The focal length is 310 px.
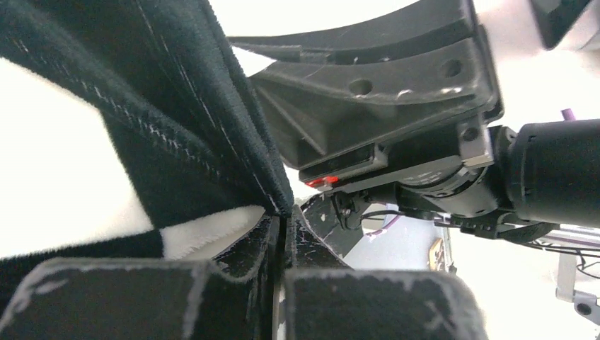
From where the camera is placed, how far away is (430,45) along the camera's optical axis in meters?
0.12

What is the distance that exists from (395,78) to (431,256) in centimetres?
76.2

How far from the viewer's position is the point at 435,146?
13.1cm

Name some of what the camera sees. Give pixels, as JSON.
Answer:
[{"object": "plush cloth", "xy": [141, 141]}]

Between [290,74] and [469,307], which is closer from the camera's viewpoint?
[469,307]

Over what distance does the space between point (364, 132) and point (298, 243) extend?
68mm

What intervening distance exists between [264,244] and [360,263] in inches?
18.98

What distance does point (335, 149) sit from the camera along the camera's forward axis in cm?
15.2

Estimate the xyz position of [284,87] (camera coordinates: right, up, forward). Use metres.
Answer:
(-0.006, 0.037, 0.135)

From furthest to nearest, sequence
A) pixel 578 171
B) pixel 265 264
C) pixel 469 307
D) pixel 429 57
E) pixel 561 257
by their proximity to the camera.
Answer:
pixel 561 257 > pixel 578 171 > pixel 429 57 > pixel 265 264 > pixel 469 307

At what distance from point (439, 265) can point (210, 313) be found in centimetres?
90.3

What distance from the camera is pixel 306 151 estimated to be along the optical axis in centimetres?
16.4

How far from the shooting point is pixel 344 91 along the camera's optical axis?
0.12m

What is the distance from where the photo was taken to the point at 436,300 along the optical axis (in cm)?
3.2

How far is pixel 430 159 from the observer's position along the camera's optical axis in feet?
0.43

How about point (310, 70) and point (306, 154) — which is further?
point (306, 154)

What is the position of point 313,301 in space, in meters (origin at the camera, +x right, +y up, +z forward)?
(0.001, -0.013, 0.032)

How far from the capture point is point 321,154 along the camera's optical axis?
0.16 m
